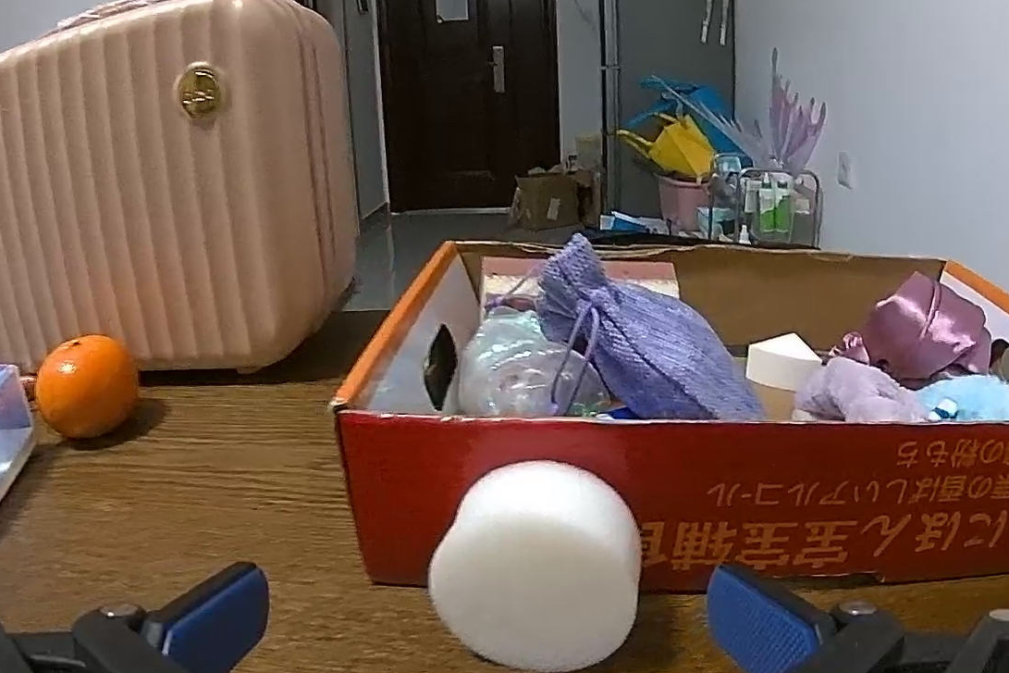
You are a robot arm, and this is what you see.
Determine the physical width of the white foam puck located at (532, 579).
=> 2.2 inches
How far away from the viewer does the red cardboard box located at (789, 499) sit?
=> 8.1 inches
